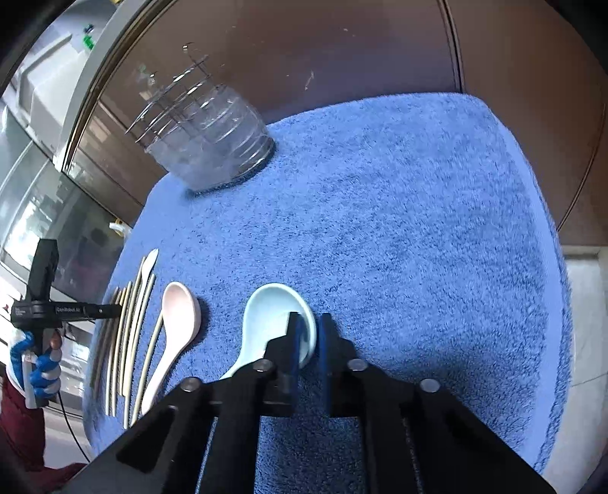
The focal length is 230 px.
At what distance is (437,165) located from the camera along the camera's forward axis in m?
0.14

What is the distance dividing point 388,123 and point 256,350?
0.22m

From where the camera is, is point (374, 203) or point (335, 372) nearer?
point (335, 372)

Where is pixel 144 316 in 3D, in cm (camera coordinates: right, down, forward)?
(-18.6, 6.5, 21.0)

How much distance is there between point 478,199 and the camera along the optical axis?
0.390 ft

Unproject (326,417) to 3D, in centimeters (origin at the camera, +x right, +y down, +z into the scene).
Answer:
(0.9, 8.2, 10.1)

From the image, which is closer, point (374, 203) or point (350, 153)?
point (374, 203)

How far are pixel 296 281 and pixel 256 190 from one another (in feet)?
0.38

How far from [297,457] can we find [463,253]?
145 mm

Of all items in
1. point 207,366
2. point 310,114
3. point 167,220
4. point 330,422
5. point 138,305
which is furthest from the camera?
point 167,220

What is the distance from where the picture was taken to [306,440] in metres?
0.10

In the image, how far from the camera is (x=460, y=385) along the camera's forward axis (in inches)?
3.22

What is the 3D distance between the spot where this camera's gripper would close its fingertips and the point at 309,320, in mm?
17

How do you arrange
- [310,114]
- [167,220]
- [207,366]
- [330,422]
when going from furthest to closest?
[167,220], [310,114], [207,366], [330,422]

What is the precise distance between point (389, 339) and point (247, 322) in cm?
8.2

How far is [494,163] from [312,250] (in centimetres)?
15.4

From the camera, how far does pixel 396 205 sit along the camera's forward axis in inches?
5.65

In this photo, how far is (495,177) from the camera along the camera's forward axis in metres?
0.12

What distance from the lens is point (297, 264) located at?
6.10 inches

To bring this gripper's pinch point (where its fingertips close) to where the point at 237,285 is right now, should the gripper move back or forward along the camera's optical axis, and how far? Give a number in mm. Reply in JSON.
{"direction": "forward", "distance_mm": 40}

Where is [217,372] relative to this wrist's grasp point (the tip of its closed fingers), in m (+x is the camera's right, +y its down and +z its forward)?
(-0.064, 0.041, 0.010)

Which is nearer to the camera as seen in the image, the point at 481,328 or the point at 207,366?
the point at 481,328

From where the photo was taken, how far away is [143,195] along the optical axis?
0.53 metres

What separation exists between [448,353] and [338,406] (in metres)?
0.07

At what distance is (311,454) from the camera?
0.09 meters

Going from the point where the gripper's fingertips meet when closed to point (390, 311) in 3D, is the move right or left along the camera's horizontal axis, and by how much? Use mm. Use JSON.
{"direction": "right", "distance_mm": 41}

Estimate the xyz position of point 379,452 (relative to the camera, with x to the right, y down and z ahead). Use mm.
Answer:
(16, 44, 39)
